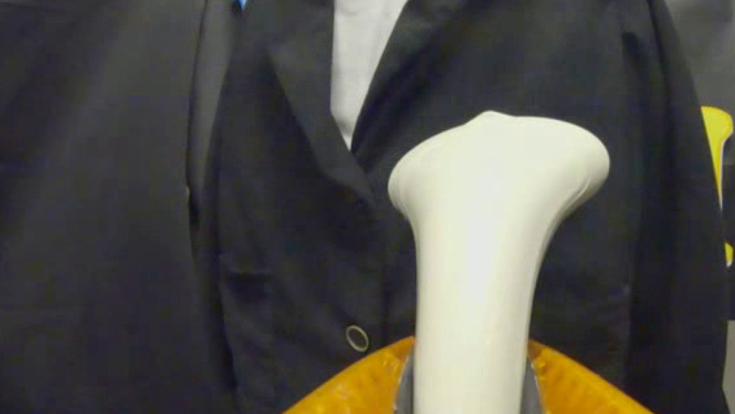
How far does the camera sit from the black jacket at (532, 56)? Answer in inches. 9.6 inches
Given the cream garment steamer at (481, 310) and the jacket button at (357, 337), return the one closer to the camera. The cream garment steamer
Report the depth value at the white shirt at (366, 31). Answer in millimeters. 323 millimeters
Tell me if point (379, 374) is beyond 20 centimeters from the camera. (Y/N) N
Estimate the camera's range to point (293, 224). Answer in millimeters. 333 millimeters
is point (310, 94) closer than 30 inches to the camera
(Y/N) Y
